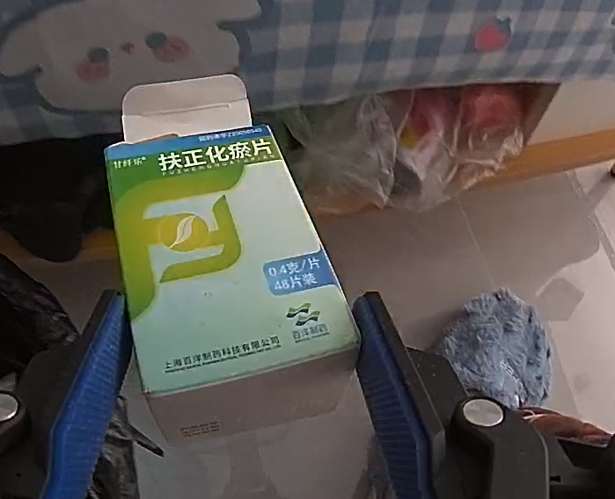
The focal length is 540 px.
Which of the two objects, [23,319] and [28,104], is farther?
[23,319]

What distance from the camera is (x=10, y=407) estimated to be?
75 millimetres

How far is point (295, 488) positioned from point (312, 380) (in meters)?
0.397

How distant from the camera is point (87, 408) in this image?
0.088 meters

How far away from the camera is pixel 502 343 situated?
1.580ft

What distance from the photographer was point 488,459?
0.074 meters

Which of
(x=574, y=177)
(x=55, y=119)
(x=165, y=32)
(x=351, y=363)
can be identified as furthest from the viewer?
(x=574, y=177)

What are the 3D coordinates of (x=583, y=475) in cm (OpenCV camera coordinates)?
(4.5, 3.8, 7.5)

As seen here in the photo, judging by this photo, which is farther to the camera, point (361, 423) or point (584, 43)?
point (361, 423)

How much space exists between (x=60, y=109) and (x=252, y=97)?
0.098 meters

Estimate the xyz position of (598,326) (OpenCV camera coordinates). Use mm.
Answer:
(345, 100, 575)

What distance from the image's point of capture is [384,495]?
453 mm

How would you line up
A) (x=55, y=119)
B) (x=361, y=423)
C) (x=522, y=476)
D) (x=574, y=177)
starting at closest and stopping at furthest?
(x=522, y=476) → (x=55, y=119) → (x=361, y=423) → (x=574, y=177)

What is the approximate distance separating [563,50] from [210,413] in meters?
0.295

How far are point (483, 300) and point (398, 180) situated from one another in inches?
7.97

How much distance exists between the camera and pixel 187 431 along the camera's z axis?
0.412 ft

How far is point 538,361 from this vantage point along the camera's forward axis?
48.8cm

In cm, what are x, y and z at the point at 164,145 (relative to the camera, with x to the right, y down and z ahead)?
(-3.9, -2.8, 14.3)

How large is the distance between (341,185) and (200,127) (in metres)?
0.210

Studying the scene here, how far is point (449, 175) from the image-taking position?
393 mm

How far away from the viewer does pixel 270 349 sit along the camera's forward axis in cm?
11.4

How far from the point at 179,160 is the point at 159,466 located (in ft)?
1.336

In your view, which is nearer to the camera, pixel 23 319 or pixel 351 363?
pixel 351 363
